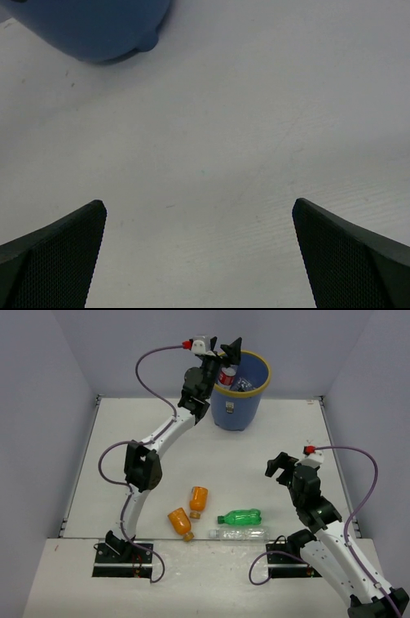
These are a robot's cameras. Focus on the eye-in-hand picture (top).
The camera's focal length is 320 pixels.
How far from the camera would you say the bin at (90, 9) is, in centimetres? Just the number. 35.2
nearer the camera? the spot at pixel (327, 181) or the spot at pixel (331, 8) spot at pixel (327, 181)
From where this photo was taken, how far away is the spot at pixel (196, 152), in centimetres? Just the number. 36.6
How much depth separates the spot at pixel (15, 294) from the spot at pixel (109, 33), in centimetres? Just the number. 31.7
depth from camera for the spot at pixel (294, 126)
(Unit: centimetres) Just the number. 33.7
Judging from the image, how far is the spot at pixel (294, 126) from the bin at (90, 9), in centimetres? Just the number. 25.6
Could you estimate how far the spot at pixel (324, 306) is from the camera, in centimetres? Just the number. 11.3
